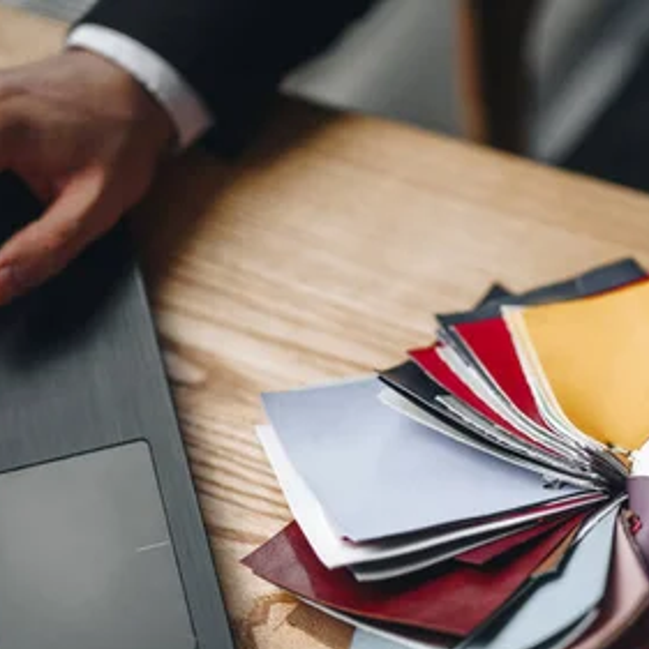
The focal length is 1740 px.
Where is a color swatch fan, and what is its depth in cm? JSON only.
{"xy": [550, 490], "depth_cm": 62.2}
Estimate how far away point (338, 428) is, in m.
0.643
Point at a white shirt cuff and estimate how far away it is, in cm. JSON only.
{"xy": [148, 77], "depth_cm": 72.9}
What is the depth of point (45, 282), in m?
0.694
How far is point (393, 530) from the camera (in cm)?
60.3
